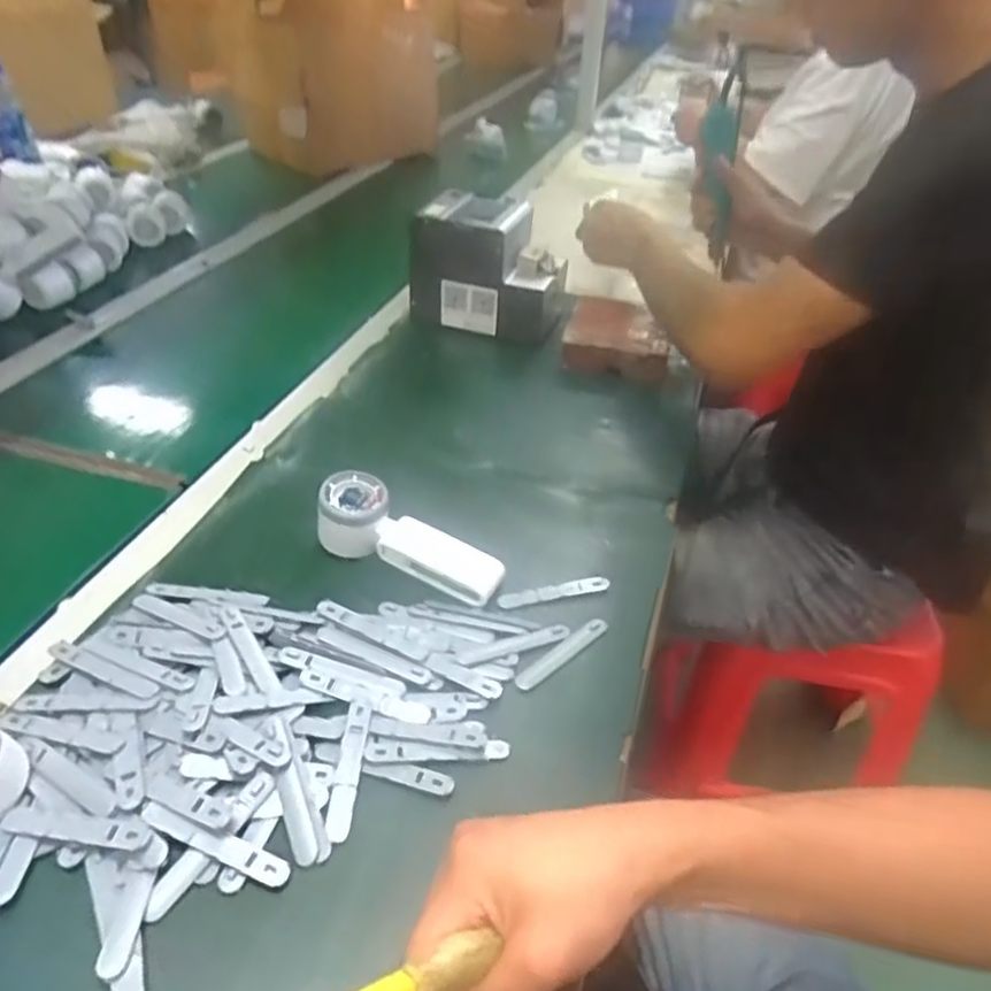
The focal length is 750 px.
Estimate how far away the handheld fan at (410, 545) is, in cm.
62.8
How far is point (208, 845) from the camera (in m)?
0.431
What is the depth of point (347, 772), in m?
0.477
